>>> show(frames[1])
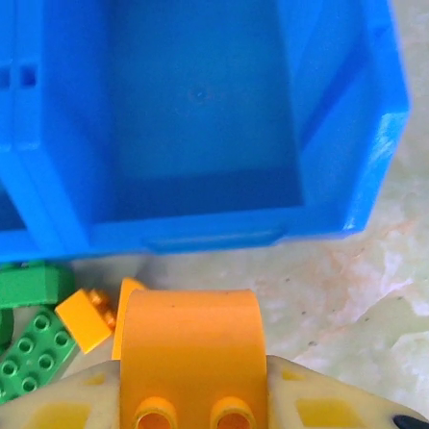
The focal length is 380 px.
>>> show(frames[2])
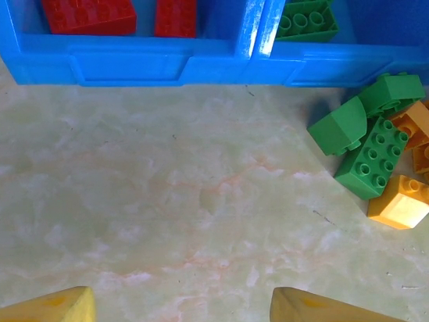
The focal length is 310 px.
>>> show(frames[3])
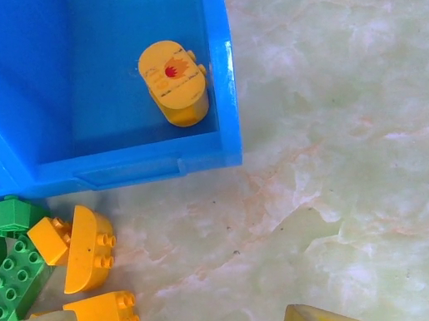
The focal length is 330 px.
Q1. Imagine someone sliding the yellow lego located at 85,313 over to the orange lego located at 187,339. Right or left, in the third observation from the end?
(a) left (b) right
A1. b

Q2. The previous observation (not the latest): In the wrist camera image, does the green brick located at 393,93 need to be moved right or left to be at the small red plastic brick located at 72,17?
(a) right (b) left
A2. b

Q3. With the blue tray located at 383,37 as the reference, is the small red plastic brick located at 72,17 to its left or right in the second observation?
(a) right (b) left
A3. b

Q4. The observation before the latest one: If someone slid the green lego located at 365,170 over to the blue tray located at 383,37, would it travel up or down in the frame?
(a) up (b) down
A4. a

